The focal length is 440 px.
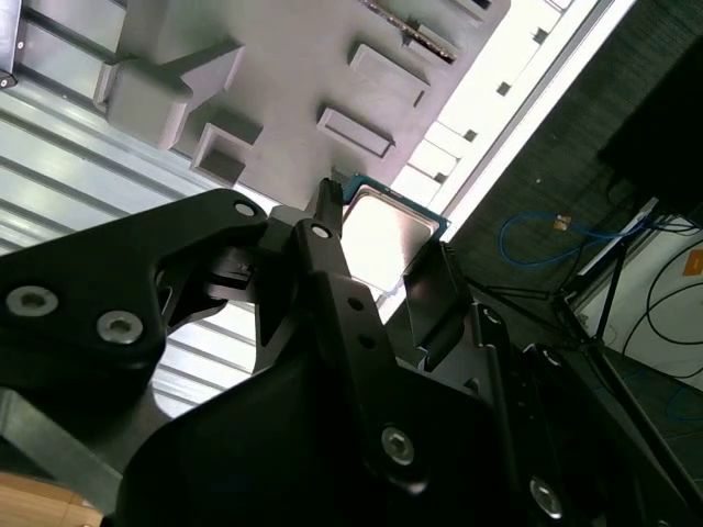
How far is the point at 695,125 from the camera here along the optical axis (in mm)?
1007

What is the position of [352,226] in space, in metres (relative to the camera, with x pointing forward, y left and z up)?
(0.143, -0.001, 0.011)

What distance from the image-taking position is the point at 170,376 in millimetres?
471

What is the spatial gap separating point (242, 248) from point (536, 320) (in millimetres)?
1436

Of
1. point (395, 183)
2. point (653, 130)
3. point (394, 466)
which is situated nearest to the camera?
point (394, 466)

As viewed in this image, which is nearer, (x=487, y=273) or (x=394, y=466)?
(x=394, y=466)

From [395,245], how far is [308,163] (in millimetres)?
209

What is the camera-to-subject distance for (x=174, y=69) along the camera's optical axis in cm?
19.4

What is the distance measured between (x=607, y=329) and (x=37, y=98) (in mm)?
1527

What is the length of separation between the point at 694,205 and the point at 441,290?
106.0 cm

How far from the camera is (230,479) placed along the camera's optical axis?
57 mm

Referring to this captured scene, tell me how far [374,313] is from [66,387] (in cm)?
5.3

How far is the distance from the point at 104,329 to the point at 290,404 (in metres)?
0.03

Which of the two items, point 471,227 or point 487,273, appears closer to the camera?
point 471,227

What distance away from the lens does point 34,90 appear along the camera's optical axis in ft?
1.04

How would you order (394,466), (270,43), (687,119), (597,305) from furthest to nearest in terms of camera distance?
(597,305)
(687,119)
(270,43)
(394,466)

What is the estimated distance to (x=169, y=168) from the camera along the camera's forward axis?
1.141ft

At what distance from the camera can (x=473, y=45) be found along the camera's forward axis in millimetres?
294

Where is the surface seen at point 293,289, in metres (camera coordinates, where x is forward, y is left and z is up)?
(0.103, 0.013, -0.007)

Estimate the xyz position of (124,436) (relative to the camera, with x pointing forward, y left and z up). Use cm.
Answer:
(6.2, 3.2, -2.5)

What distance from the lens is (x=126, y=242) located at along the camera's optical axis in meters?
0.08

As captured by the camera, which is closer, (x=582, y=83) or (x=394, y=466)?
(x=394, y=466)

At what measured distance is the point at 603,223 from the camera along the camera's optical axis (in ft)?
4.32
